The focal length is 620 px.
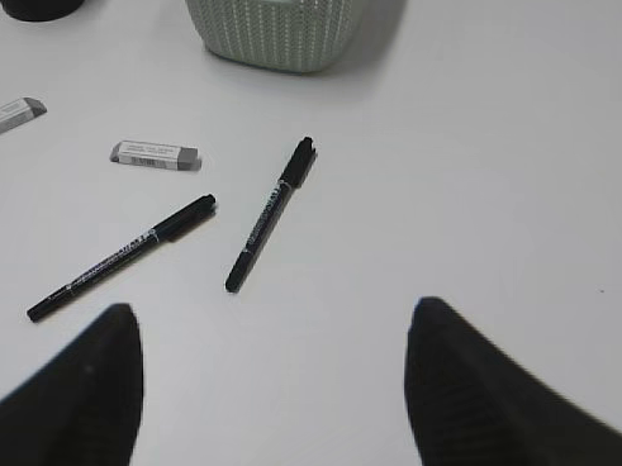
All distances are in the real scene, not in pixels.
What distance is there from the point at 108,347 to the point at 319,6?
0.396 meters

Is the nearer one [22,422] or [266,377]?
[22,422]

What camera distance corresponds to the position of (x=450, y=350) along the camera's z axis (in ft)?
0.324

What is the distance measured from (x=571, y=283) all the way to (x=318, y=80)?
0.247m

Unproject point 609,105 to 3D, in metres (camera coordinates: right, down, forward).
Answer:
(0.234, -0.100, 0.500)

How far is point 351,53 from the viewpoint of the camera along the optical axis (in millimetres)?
531

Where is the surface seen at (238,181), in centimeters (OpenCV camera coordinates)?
(-5.2, -3.7, 44.3)

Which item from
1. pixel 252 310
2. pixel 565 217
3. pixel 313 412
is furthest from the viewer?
pixel 565 217

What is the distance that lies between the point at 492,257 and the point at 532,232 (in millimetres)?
37

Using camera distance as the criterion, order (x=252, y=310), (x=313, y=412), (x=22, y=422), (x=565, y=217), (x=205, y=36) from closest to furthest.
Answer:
(x=22, y=422), (x=313, y=412), (x=252, y=310), (x=565, y=217), (x=205, y=36)

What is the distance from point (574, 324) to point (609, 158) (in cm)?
14.9

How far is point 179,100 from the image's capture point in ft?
1.613

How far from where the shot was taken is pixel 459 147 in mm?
470

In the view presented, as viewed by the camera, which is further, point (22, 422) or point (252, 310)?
point (252, 310)

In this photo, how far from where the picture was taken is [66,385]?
8.6 centimetres

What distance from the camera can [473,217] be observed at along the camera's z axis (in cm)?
43.0

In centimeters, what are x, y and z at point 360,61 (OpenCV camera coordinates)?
(4.2, -14.5, 52.6)

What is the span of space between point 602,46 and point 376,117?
0.711 ft

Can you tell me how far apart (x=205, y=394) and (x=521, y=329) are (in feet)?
0.624

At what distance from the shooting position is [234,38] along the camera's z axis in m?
0.491

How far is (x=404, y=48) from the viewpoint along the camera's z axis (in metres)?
0.537

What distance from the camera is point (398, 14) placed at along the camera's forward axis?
565mm

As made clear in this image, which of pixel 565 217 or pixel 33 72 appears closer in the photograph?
pixel 565 217
